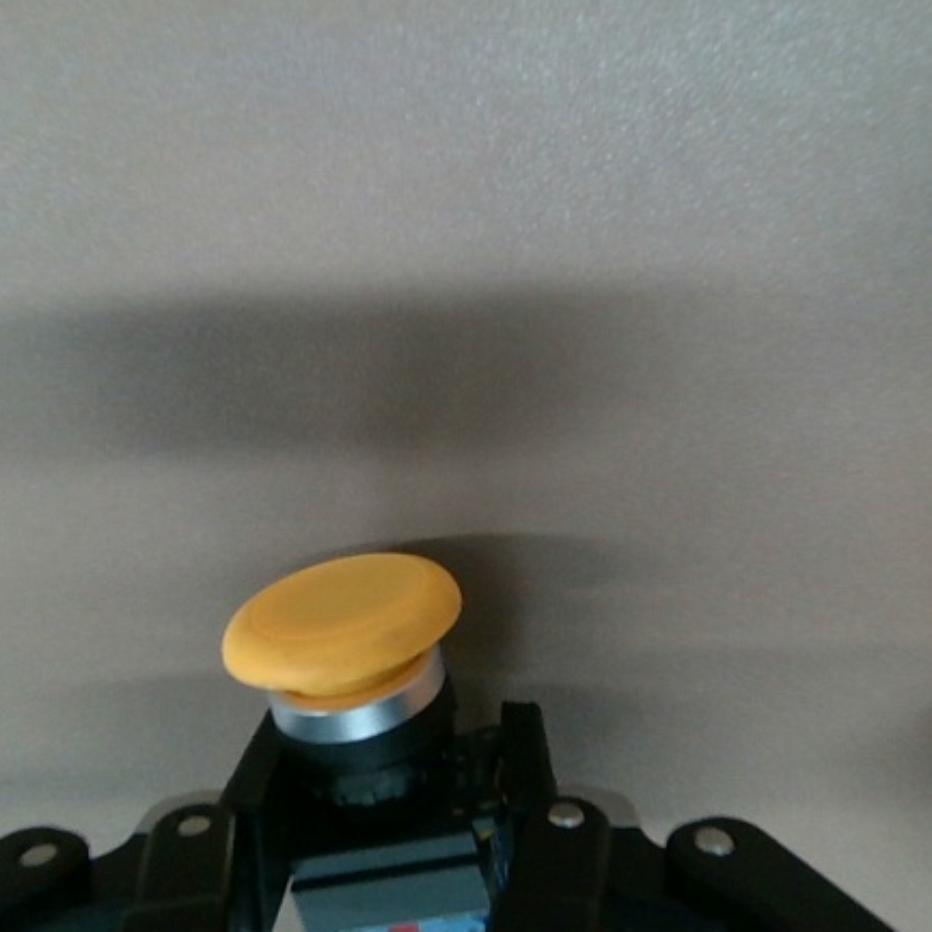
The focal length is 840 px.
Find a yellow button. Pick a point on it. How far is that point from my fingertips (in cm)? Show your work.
Where the fingertips would meet: pixel (400, 749), depth ≈ 16.4 cm
Yellow button: pixel (337, 626), depth ≈ 12.5 cm
Ahead = object depth − fingertip depth = 12.5 − 16.4 = -3.9 cm
Right of the fingertips ≈ -0.7 cm
Down from the fingertips ≈ -3.3 cm
Straight-line distance = √(ahead² + right² + down²) = √((-3.9)² + (-0.7)² + (-3.3)²) = 5.2 cm
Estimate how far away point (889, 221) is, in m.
0.128
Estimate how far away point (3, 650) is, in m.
0.164
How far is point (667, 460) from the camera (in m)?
0.142
